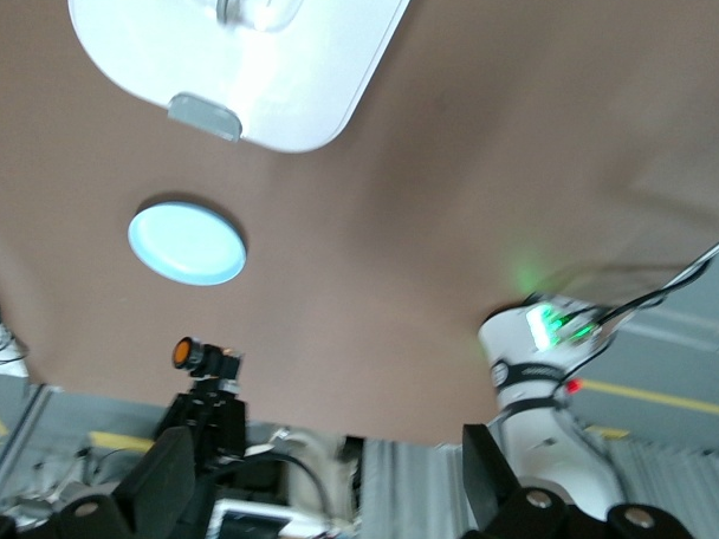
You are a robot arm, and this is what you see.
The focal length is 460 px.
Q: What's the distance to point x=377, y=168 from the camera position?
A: 636 mm or so.
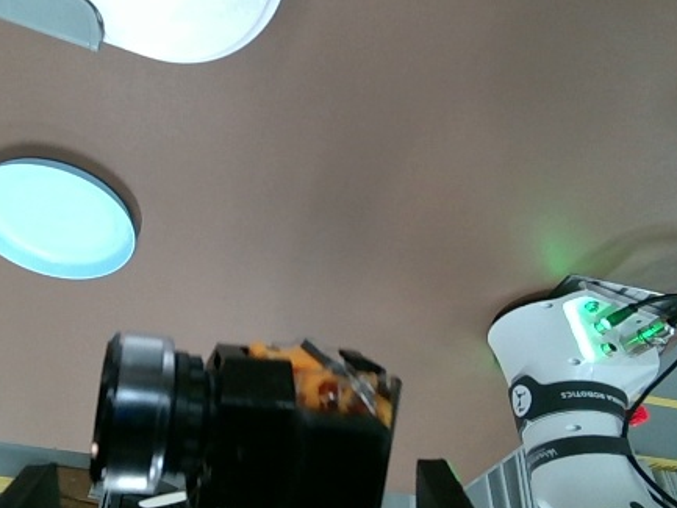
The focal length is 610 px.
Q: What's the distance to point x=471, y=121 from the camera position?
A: 576 mm or so.
